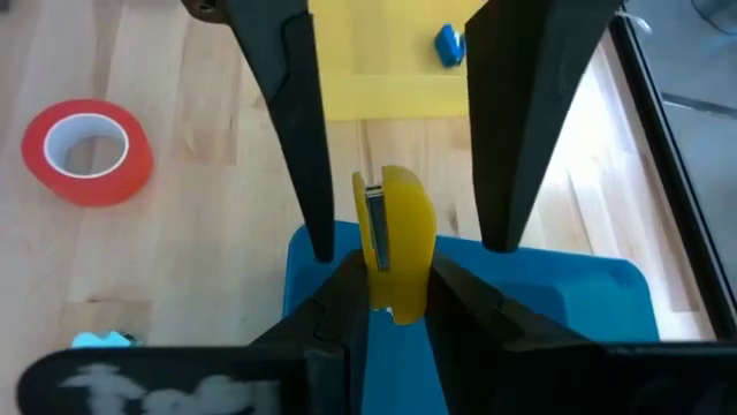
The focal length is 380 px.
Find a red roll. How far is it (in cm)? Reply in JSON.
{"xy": [77, 120], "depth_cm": 22.6}
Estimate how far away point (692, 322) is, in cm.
36.2
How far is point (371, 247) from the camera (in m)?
0.093
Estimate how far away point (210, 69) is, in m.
0.289
